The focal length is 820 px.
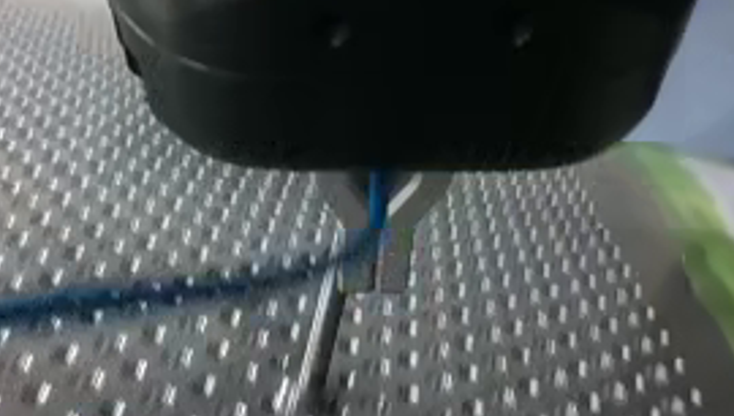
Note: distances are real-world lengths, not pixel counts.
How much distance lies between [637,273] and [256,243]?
179mm

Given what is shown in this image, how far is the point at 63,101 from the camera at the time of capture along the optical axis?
0.426 m

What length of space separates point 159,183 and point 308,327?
12.0 cm

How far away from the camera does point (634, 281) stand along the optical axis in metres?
0.377

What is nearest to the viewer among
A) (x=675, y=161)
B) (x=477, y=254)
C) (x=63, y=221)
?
(x=63, y=221)

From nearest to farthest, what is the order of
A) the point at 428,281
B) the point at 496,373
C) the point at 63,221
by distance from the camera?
the point at 496,373
the point at 63,221
the point at 428,281

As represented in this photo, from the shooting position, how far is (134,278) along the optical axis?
0.276 metres

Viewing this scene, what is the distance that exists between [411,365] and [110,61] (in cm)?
33.8

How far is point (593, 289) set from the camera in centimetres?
35.8

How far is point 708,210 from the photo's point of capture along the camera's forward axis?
50.9 cm

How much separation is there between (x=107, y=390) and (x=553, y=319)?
0.578 feet

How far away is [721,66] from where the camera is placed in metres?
0.799

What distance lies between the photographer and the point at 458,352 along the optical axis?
282 millimetres

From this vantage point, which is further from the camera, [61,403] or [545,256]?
[545,256]

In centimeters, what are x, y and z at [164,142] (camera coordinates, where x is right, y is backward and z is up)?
(-10.0, -40.5, 3.2)

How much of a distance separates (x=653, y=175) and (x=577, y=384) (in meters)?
0.305

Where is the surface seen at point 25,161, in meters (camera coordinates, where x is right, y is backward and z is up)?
(-0.145, -0.344, 0.020)

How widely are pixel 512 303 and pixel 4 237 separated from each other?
19.2 cm

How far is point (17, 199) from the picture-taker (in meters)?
0.311

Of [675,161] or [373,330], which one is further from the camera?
[675,161]

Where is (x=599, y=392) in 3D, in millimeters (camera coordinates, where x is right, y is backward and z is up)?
(77, -280, -62)

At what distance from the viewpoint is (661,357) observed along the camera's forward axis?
315mm

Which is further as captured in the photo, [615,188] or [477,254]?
[615,188]
